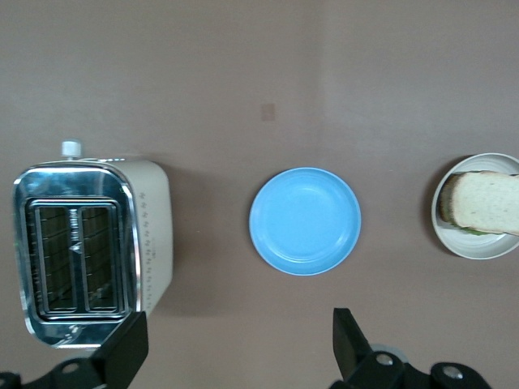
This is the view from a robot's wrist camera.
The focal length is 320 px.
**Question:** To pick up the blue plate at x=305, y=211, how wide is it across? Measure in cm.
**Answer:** Maybe 20.1 centimeters.

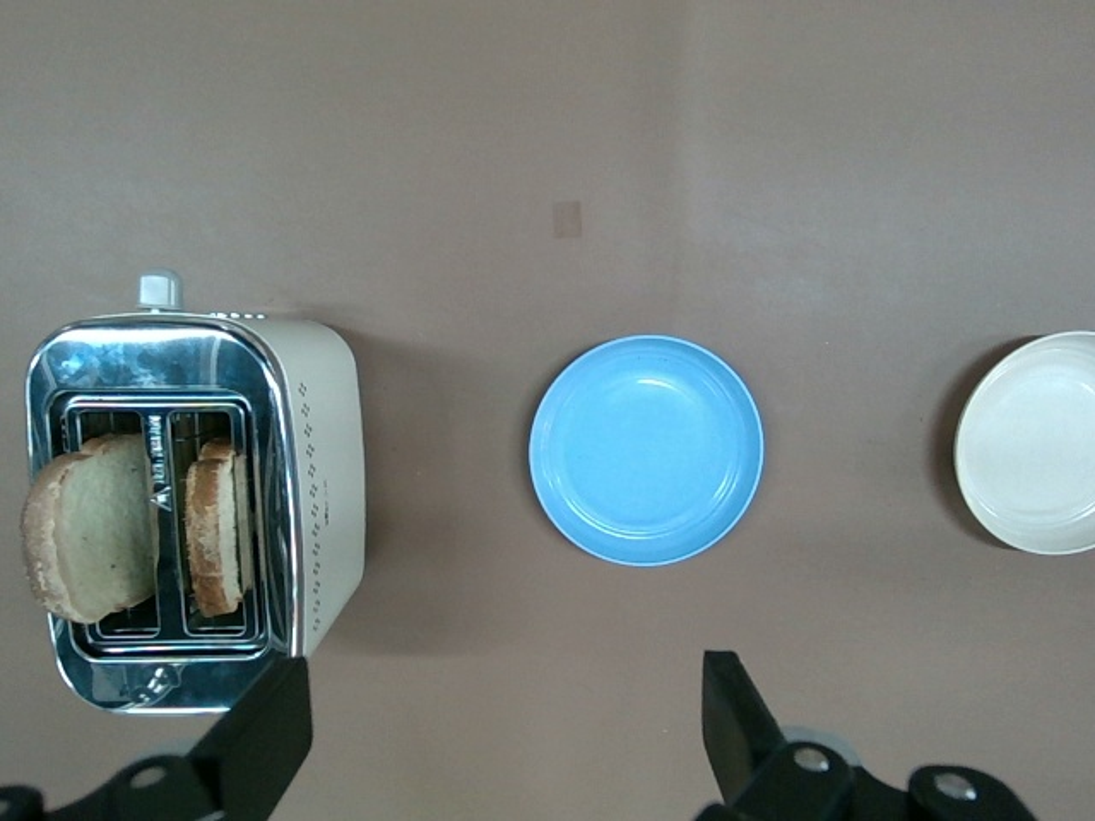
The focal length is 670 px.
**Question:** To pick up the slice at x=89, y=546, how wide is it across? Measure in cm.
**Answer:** Maybe 7.1 centimeters.

